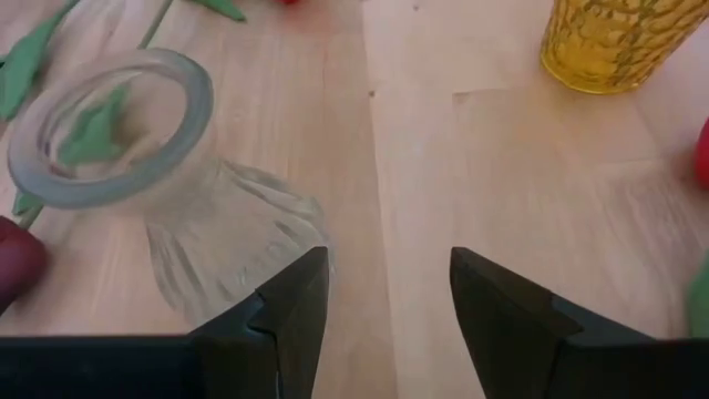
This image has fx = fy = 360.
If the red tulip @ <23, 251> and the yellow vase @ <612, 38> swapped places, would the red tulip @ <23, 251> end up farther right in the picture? Yes
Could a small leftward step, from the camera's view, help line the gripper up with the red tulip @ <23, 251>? Yes
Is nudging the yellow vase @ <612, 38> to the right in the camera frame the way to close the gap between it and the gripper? No
